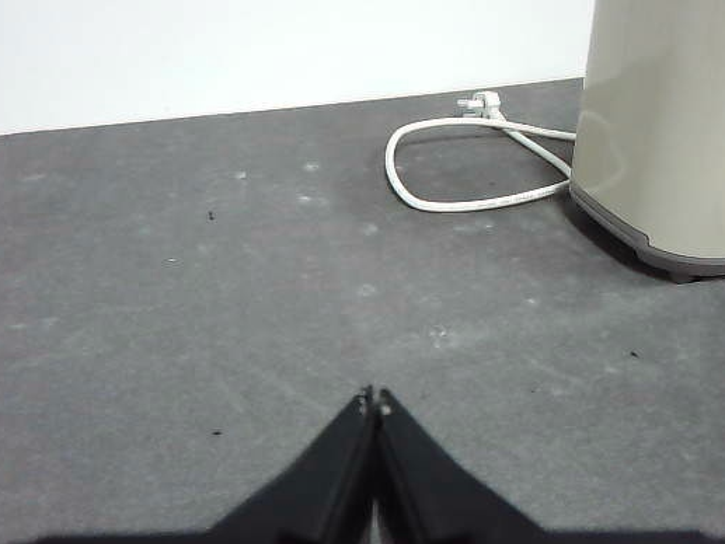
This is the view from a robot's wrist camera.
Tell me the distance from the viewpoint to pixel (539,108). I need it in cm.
about 72.1 centimeters
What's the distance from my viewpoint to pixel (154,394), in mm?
about 328 millimeters
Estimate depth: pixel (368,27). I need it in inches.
about 29.2 inches
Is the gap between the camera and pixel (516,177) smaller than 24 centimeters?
no
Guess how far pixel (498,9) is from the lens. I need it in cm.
about 76.6 centimeters
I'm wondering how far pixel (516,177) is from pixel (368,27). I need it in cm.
about 30.5 centimeters
